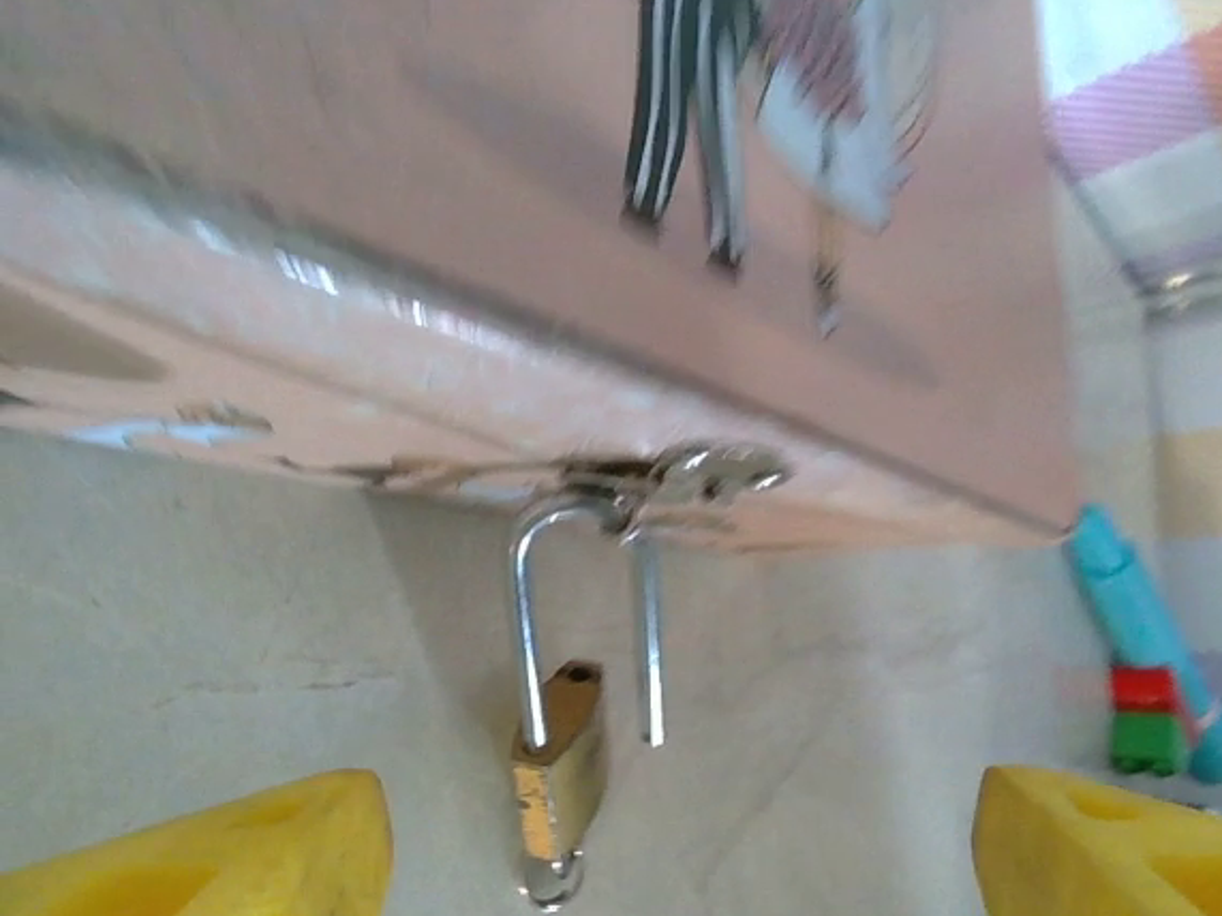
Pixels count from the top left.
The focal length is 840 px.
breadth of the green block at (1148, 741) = 0.04 meters
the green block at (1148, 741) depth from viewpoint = 0.46 meters
